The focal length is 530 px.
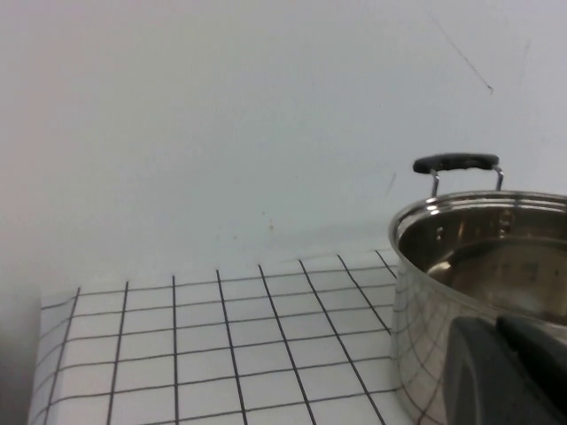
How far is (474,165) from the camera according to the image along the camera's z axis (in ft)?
1.617

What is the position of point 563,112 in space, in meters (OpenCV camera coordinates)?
(0.340, -0.129, 0.645)

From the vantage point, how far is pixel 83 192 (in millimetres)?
511

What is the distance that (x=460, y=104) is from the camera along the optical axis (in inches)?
23.46

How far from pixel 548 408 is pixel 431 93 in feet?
1.780

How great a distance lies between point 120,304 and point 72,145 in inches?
6.13

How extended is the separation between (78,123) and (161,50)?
10.0 cm

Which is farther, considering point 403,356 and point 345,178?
point 345,178

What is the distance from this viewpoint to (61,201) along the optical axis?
1.668ft

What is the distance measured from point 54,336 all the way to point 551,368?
465 millimetres

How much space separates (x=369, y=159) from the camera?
58.8cm

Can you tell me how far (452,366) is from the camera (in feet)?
0.359

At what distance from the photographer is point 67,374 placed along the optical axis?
1.386 ft

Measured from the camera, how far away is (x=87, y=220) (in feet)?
1.714

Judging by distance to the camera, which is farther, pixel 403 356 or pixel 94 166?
pixel 94 166

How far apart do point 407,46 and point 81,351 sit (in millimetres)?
423

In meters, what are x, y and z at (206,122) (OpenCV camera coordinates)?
(-0.071, -0.095, 0.519)

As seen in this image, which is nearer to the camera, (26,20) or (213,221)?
(26,20)

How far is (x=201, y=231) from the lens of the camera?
562 mm

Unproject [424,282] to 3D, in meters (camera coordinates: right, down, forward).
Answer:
(0.091, 0.039, 0.335)

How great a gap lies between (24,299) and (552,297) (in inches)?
19.28
